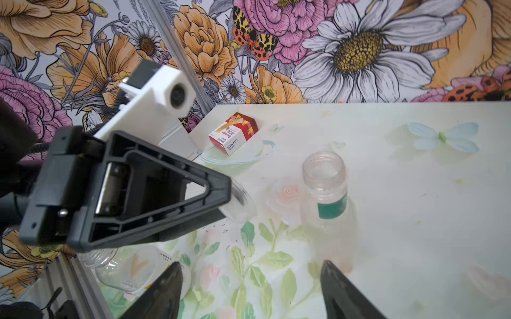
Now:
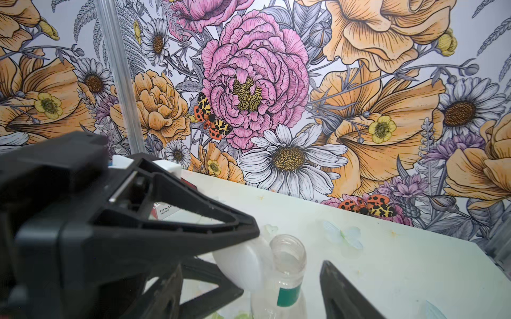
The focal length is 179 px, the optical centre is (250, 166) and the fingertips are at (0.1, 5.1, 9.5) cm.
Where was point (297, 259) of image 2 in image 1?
[332, 175]
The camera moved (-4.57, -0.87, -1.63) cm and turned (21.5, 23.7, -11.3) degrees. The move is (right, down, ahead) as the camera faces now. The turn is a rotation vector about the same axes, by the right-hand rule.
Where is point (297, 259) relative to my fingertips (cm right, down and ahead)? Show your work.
In image 1: (332, 175)
Lens distortion: small
With the camera's turn undone = (332, 175) rotated by (-21.5, -23.7, 11.3) degrees = (246, 253)
Shift in x = 246 − 297 = -51 px
Pixels from centre = 246 − 250 = -4 px
Depth = (focal length × move right − pixels from centre × move ahead) / shift = (179 × (-4.57) − (-4) × (-1.63)) / (-51) = (-818.03 − 6.52) / (-51) = -824.55 / (-51) = 16.2 cm
Right of the camera ≈ 4.2 cm
Down from the camera ≈ 7.8 cm
Offset = (right, down, depth) − fingertips = (4.2, 7.8, 16.2) − (0.1, 5.1, 9.5) = (4.1, 2.7, 6.7) cm
If I closed now, would that point be between the fingertips? no
